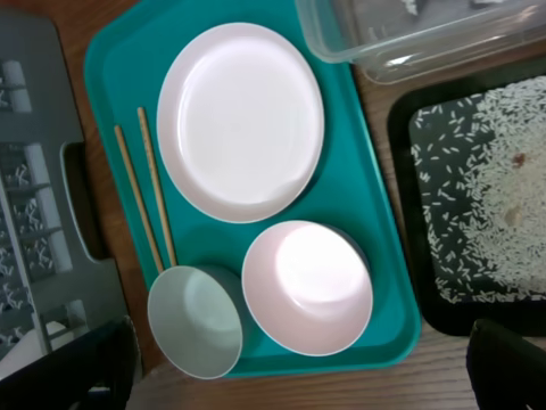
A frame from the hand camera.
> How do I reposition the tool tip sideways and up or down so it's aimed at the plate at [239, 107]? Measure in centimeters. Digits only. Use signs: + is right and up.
-6.2, 0.6
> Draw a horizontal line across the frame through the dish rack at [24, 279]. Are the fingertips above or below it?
Below
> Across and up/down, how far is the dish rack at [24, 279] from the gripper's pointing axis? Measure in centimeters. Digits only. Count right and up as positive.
-29.7, -16.5
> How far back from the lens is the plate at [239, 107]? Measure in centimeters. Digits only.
36.3
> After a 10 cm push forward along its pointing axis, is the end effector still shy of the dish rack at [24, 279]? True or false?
True
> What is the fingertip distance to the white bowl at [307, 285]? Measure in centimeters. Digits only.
26.4
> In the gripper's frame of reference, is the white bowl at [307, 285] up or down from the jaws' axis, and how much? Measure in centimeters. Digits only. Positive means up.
-14.8
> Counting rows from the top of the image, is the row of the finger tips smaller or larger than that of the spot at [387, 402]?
Smaller
